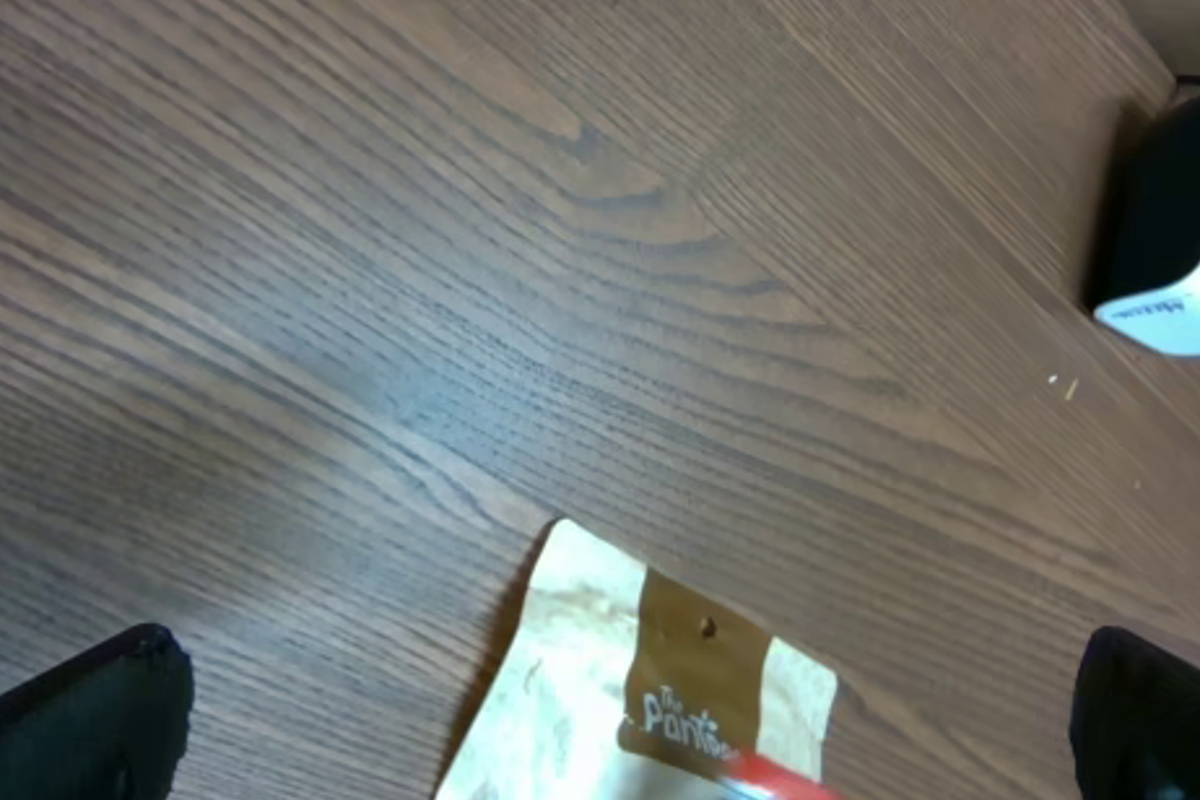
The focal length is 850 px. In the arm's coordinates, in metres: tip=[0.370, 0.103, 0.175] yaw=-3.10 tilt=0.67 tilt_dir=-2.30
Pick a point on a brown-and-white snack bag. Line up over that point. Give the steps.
Brown-and-white snack bag: pixel (650, 687)
Going straight down, the gripper lands at: (326, 483)
Error right in the picture ~ 0.110 m
Error up in the picture ~ -0.077 m
Picture right, in the arm's axes = (cos(yaw), sin(yaw)) = (cos(-3.10), sin(-3.10)) = (-0.999, -0.042)
Picture up, in the arm's axes = (-sin(yaw), cos(yaw)) = (0.042, -0.999)
Move = error right * picture right + error up * picture up = 0.110 * (-0.999, -0.042) + (-0.077) * (0.042, -0.999) = (-0.113, 0.072) m
New position = tip + move = (0.370, 0.103) + (-0.113, 0.072) = (0.257, 0.175) m
Distance to move = sqrt((-0.113)**2 + 0.072**2) = 0.134 m
Lined up to begin with (within 0.02 m)? 0.134 >= 0.02, so no
